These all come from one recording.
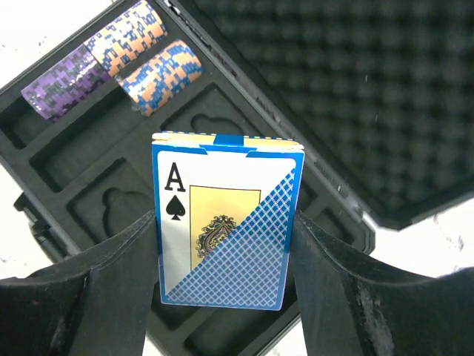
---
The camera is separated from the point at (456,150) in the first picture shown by 21.7 cm.
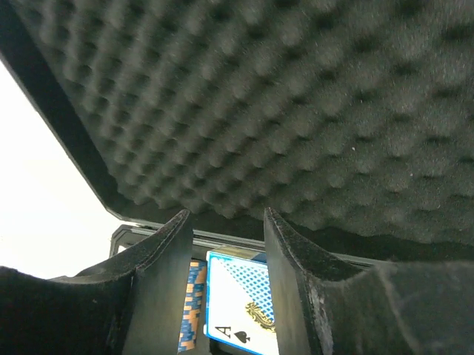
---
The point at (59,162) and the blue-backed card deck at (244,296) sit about 35.4 cm from each other.
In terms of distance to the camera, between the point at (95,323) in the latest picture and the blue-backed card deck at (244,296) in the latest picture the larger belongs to the blue-backed card deck at (244,296) in the latest picture.
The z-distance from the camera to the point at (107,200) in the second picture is 26.5 cm.
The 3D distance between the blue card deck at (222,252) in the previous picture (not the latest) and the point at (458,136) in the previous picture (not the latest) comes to 19.8 cm.
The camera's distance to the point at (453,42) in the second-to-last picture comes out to 19.4 cm.
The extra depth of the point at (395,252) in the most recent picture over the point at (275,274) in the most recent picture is 8.6 cm.
